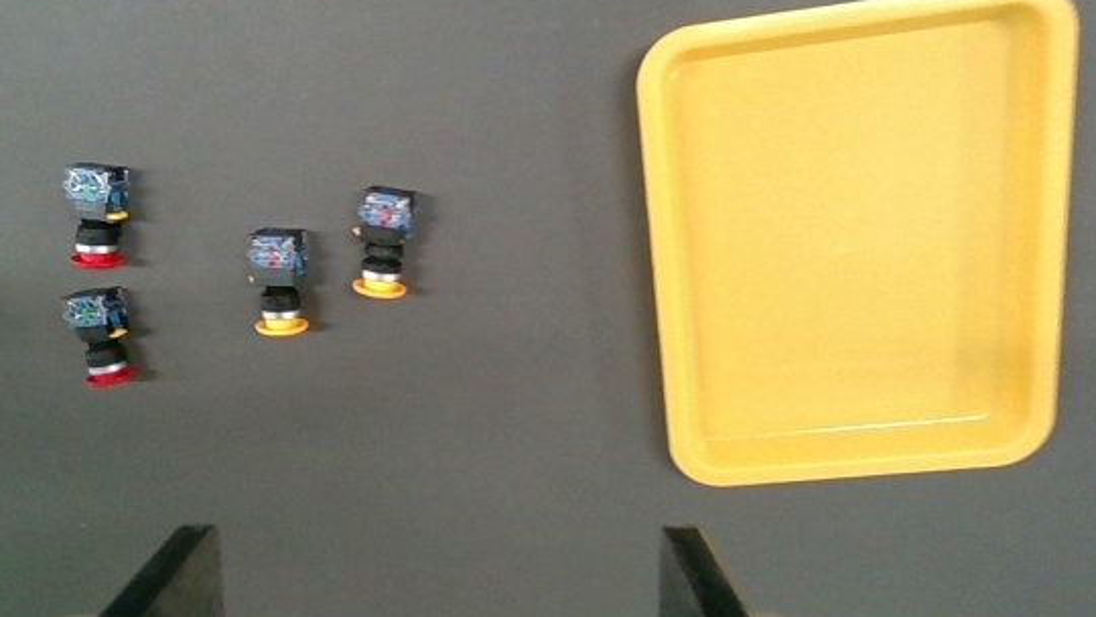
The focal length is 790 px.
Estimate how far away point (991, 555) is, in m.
0.606
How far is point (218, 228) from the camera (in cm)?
61.2
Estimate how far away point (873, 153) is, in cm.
53.0
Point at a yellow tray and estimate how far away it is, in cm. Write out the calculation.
Position in the image: (857, 165)
Edge pixels: (853, 5), (889, 471)
Apparent size = sqrt((889 - 853)**2 + (471 - 5)**2) = 467 px
True size ~ 32.9 cm
Depth = focal length * true size / apparent size = 790 * 32.9 / 467 = 55.7 cm
